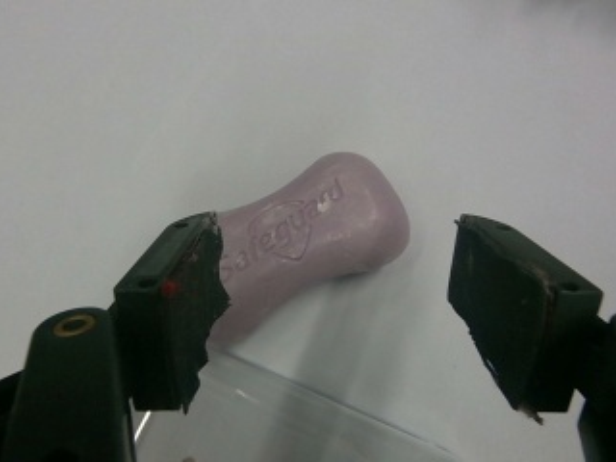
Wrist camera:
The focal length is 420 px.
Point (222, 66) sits 220 mm from the camera.
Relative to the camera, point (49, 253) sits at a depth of 189 mm.
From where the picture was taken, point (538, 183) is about 186 mm away.
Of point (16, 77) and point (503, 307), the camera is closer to point (503, 307).
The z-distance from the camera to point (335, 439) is 154 mm.
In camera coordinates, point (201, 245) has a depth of 91 mm.
